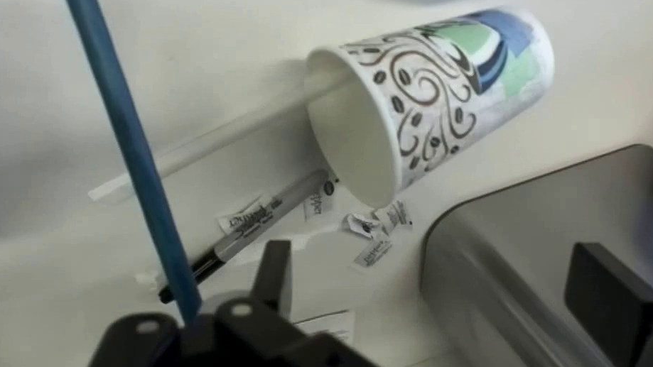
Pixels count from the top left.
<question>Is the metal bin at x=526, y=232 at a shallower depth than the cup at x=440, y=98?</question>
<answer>no</answer>
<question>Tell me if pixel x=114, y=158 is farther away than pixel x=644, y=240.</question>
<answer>no</answer>
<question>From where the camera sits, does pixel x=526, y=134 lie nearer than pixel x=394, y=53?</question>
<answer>no</answer>
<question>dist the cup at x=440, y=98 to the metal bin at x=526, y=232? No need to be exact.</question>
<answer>18 centimetres</answer>
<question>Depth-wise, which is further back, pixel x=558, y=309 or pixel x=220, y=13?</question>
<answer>pixel x=558, y=309</answer>
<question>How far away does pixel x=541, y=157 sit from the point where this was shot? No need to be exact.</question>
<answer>42 centimetres</answer>
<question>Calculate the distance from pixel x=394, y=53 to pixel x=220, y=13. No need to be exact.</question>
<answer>9 centimetres</answer>
